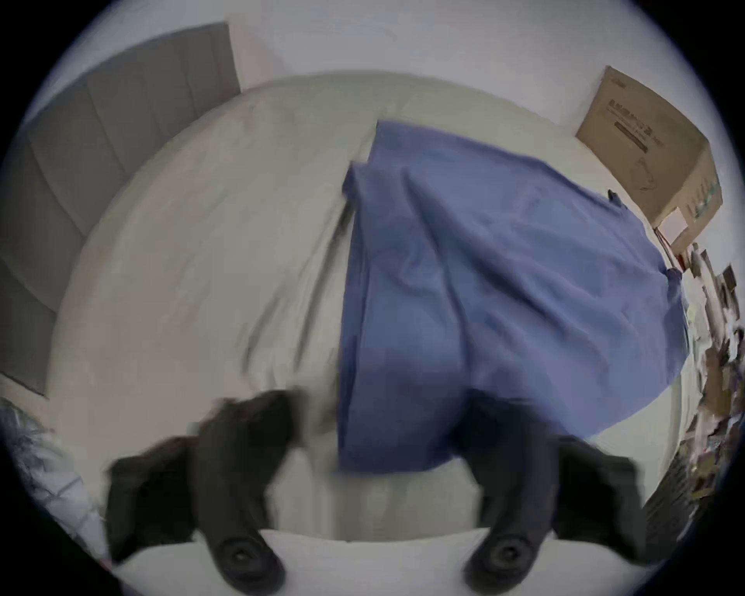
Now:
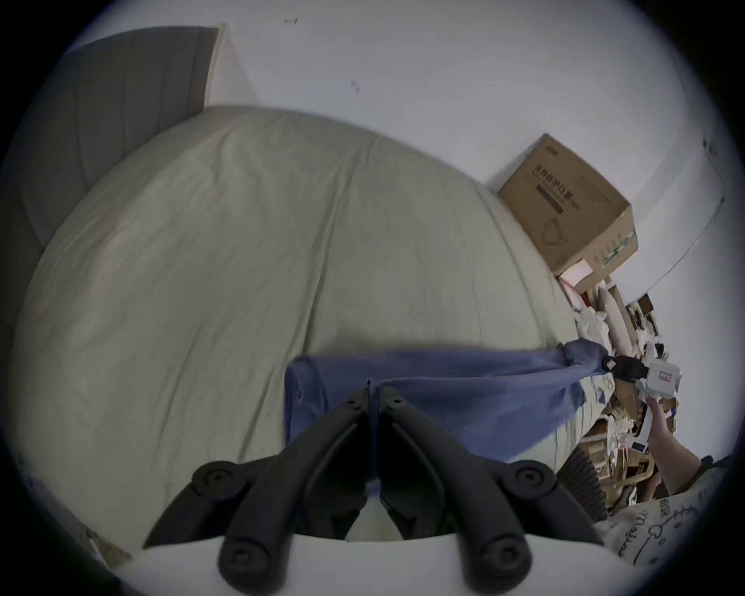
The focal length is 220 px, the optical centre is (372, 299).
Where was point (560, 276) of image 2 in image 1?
[657, 228]
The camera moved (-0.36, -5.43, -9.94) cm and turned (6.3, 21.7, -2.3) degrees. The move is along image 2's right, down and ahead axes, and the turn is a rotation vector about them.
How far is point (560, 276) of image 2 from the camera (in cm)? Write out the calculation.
Same point in image 1: (657, 228)
Lens distortion: too large to triangulate
Depth ≈ 74.3 cm
